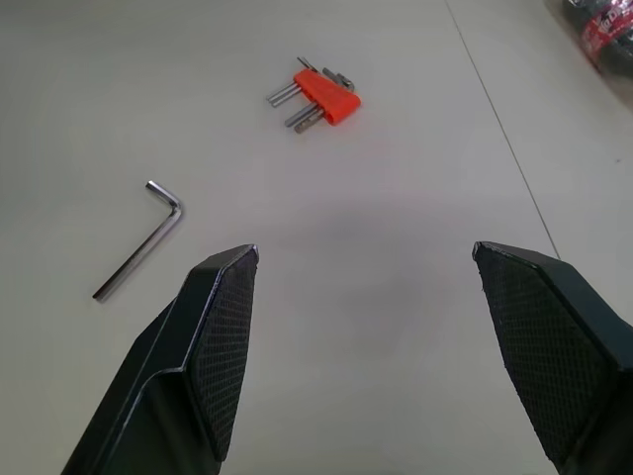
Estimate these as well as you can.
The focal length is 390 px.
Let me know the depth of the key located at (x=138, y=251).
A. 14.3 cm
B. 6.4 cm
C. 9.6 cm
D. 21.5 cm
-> D
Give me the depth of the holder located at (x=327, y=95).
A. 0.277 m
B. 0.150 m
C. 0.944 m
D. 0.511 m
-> A
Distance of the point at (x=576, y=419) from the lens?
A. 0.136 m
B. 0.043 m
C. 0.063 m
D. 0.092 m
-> C
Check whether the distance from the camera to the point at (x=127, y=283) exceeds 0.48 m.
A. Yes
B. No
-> B
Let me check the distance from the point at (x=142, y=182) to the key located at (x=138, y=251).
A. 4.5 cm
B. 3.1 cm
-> A
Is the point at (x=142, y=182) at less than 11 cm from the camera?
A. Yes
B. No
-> B
